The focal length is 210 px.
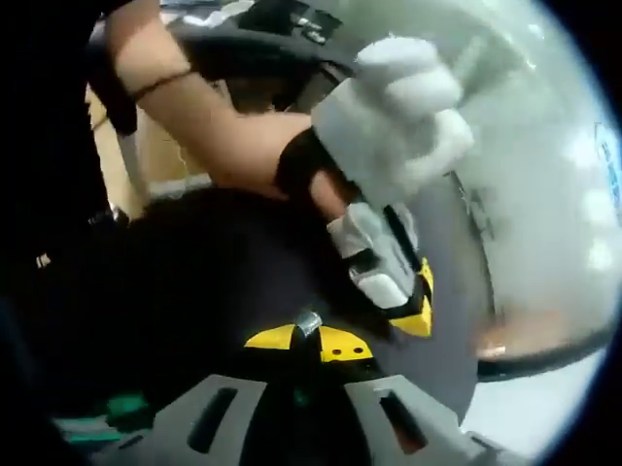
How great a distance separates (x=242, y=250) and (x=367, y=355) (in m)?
0.103

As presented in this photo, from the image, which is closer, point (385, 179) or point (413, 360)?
point (385, 179)

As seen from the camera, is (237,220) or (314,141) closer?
(314,141)

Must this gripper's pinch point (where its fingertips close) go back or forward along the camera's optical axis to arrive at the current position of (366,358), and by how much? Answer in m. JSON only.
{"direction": "back", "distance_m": 0.056}

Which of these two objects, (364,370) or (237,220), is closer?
(364,370)

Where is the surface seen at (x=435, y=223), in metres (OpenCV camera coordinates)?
(0.222, -0.014, 0.313)

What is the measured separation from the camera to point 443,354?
0.220 m

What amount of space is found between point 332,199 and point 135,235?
0.126m

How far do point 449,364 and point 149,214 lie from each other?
43.0cm

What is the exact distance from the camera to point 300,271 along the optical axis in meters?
0.153

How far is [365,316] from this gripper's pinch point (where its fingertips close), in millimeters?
59

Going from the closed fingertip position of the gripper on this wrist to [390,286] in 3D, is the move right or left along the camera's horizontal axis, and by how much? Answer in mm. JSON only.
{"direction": "right", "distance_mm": 30}

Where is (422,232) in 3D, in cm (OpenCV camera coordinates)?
(16.6, 0.1, 27.0)

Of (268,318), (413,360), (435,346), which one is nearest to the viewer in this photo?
(268,318)

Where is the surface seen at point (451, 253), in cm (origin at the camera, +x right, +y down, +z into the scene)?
(26.6, 4.2, 31.7)

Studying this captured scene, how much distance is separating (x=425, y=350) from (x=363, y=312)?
129 mm

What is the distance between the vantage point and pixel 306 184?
0.092 meters

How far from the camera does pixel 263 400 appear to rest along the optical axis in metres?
0.046

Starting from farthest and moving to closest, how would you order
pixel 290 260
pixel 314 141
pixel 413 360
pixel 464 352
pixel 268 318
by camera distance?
pixel 464 352, pixel 413 360, pixel 290 260, pixel 268 318, pixel 314 141

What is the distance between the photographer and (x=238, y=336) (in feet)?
0.369

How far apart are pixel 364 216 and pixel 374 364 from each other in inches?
2.49

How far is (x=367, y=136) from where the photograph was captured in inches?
2.79

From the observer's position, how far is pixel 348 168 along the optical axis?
8.1 centimetres

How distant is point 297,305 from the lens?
0.463ft

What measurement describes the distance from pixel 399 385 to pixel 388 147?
86mm

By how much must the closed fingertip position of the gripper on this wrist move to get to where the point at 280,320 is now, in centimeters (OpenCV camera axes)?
(-3.1, 0.6, 0.3)

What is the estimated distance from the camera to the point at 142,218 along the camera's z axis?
0.346ft
